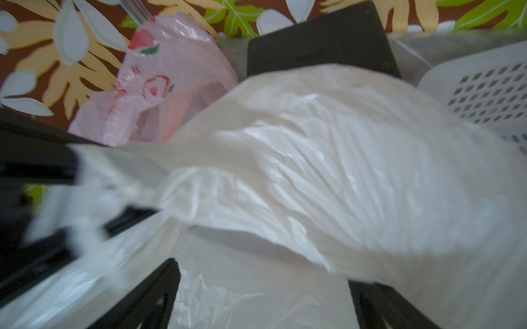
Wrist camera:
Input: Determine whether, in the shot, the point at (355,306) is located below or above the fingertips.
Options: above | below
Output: below
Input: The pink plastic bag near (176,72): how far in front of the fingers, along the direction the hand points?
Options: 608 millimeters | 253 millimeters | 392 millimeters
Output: 253 millimeters
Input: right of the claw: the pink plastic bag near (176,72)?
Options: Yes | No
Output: No
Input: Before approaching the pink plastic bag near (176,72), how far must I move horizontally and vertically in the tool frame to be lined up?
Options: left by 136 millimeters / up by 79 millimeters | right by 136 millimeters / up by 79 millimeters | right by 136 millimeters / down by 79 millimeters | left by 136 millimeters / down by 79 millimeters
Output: left by 136 millimeters / up by 79 millimeters
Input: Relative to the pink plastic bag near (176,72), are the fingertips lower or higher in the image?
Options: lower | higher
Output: lower
